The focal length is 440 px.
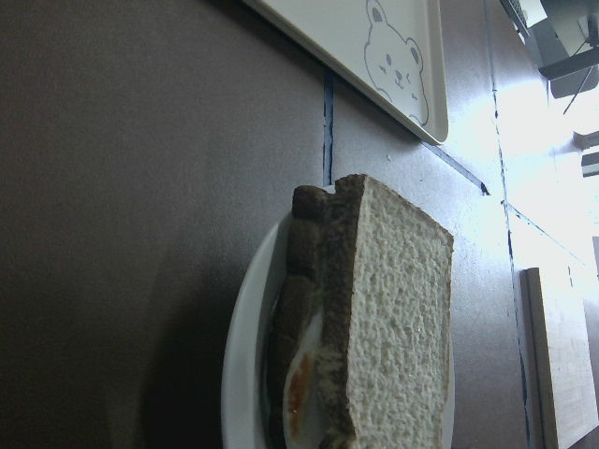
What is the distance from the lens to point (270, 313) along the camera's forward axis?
169mm

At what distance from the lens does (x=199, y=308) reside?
190mm

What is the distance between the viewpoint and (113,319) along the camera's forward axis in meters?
0.161

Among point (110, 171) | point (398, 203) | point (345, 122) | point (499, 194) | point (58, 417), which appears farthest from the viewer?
point (499, 194)

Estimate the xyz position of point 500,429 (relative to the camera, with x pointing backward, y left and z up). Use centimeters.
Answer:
(-43.8, -20.2, -20.5)

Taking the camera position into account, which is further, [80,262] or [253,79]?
[253,79]

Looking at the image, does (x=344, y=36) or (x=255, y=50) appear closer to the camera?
(x=255, y=50)

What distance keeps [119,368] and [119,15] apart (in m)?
0.143

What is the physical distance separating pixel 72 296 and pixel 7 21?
98 millimetres

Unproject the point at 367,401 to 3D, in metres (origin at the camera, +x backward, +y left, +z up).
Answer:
(-0.159, -0.025, -0.064)

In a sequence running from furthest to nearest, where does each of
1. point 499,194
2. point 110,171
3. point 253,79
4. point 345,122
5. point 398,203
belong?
point 499,194, point 345,122, point 253,79, point 398,203, point 110,171

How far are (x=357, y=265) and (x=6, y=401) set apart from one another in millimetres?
122

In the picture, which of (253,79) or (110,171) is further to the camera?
(253,79)

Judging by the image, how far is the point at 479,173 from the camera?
51.0 cm

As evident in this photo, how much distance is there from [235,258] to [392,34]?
0.278m

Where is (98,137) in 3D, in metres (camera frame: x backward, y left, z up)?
(-0.167, 0.077, 0.035)

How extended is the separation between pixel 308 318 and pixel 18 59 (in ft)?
0.452

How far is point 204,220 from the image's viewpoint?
0.199 metres

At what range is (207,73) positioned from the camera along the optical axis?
0.214 metres

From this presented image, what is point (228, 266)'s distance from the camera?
0.205m

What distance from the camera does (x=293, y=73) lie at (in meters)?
0.267

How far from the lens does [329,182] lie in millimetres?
278

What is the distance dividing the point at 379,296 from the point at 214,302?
0.073m
